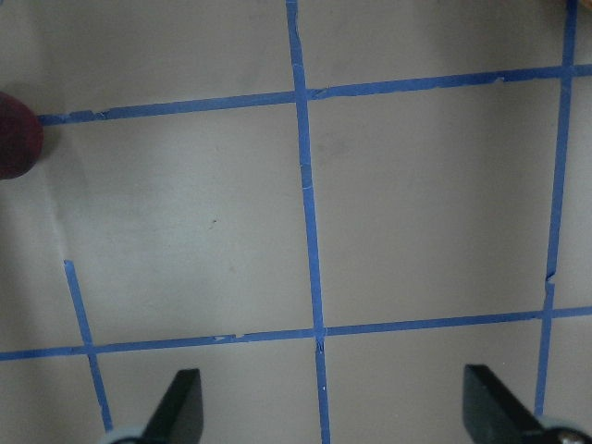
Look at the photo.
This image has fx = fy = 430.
please estimate depth for the spot at pixel (144, 198)
(in inches) Number only. 16.1
depth of the spot at pixel (287, 405)
(in inches) Number only. 18.8
How far away from the viewer does the spot at pixel (128, 45) sit? (in inches) Number only. 14.6
Say which is more distant from the camera: the spot at pixel (326, 90) or the spot at pixel (385, 311). spot at pixel (385, 311)
distance from camera to the spot at pixel (230, 240)? (in inches) Number only. 16.6
What is the distance between the camera and the spot at pixel (484, 202)? (in inches) Number only. 16.1
Not the pixel distance, the real one: how far is the spot at pixel (484, 202) from the spot at pixel (128, 45)? (in inches) Number only. 13.9
